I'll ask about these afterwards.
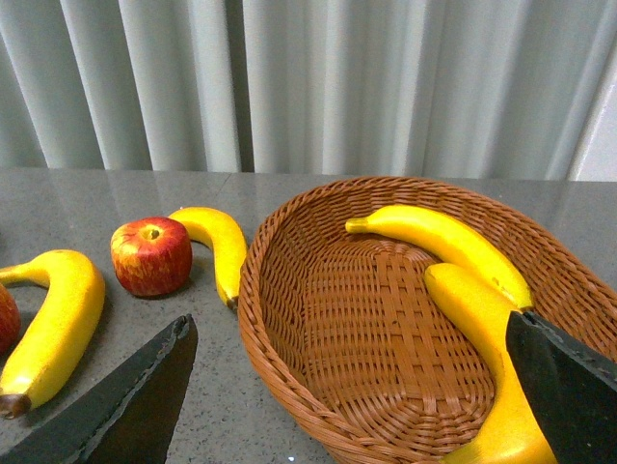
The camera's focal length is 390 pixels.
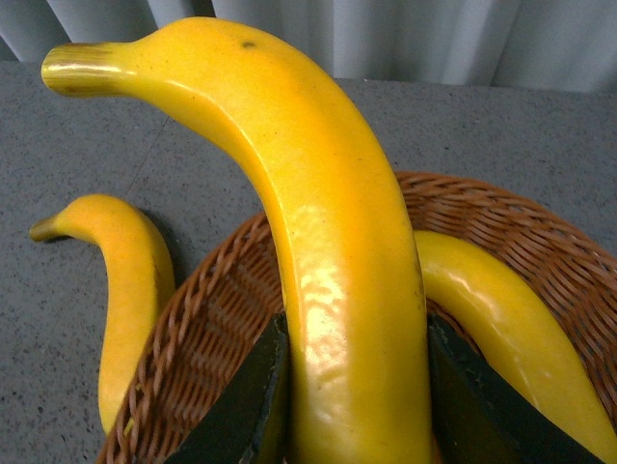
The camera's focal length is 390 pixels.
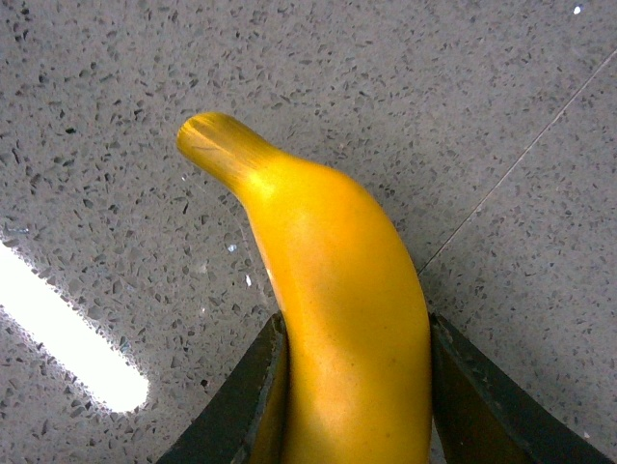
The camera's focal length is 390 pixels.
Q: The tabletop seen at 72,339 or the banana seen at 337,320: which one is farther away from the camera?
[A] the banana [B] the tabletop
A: [B] the tabletop
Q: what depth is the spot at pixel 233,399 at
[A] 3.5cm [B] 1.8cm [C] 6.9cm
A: [C] 6.9cm
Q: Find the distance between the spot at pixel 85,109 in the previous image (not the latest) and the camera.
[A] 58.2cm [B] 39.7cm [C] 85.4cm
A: [B] 39.7cm
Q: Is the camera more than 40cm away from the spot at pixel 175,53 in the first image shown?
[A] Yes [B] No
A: [A] Yes
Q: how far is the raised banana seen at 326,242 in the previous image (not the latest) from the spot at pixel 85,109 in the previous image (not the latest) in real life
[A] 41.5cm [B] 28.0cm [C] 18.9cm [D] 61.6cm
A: [A] 41.5cm
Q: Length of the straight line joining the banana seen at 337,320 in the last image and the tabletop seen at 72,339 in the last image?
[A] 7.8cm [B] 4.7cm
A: [A] 7.8cm
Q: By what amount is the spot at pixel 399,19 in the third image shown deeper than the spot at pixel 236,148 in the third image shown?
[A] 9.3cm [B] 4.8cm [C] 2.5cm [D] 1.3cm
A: [B] 4.8cm
